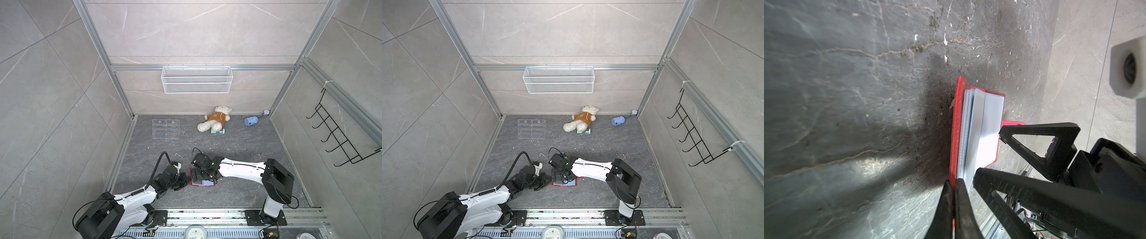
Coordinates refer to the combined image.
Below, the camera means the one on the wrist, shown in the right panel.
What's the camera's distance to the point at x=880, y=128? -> 8.1 centimeters.
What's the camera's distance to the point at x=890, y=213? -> 9.5 centimeters.
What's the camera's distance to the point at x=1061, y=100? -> 60.8 centimeters.
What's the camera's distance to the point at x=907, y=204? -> 10.4 centimeters.
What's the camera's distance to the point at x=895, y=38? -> 8.0 centimeters.
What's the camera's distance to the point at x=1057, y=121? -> 61.8 centimeters.
